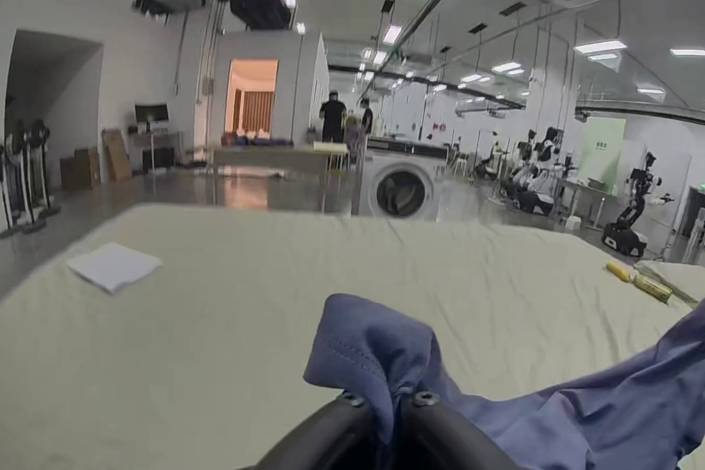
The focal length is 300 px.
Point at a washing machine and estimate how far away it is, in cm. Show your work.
Position in the image: (400, 172)
Edges: (360, 173), (441, 187)
Span in the image = sqrt((441 - 360)**2 + (187 - 173)**2) = 82 px
Real span ~ 59.4 cm
Depth = focal length * real span / span in the image = 300 * 59.4 / 82 = 217.3 cm
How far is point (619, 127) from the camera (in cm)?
392.6
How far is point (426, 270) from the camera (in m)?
0.723
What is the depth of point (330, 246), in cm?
77.9
